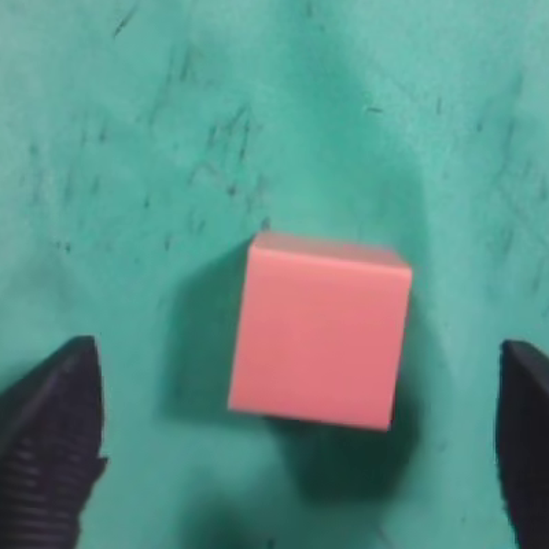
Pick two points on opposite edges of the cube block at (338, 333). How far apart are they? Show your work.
True span ~ 3.0 cm
Edge pixels: (239, 319), (402, 342)
Span in the image = sqrt((402 - 239)**2 + (342 - 319)**2) = 165 px
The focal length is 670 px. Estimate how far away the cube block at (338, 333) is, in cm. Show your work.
Distance = focal length * true span / span in the image = 670 * 3.0 / 165 = 12.2 cm
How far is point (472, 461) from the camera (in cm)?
15.4
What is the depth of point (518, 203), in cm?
15.3
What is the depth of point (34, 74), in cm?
15.1
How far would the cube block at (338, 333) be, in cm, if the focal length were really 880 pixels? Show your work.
Distance = focal length * true span / span in the image = 880 * 3.0 / 165 = 16.0 cm
